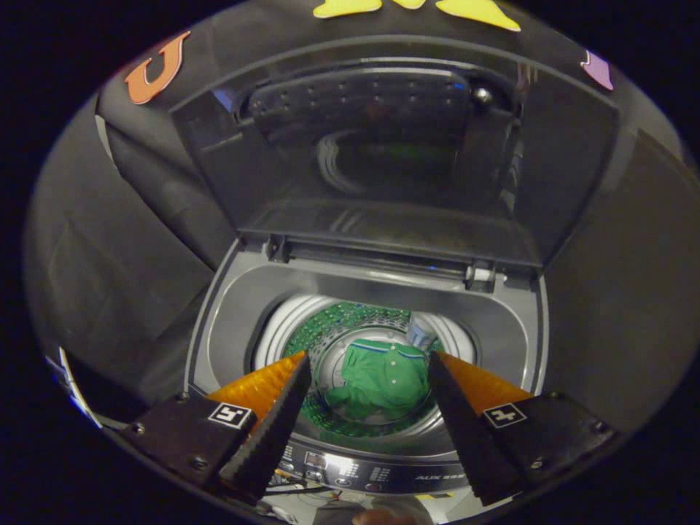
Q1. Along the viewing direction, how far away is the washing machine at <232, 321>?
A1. 24.8 cm.

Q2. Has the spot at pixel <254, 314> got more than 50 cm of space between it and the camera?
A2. No.

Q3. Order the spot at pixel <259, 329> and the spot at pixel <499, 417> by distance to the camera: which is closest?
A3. The spot at pixel <499, 417>.

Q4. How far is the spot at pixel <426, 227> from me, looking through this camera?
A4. 19.7 cm.

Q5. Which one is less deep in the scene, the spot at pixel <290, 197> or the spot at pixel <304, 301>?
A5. The spot at pixel <290, 197>.

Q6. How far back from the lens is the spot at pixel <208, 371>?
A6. 21.1 cm.

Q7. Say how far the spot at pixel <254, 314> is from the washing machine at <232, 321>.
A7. 3.0 cm.

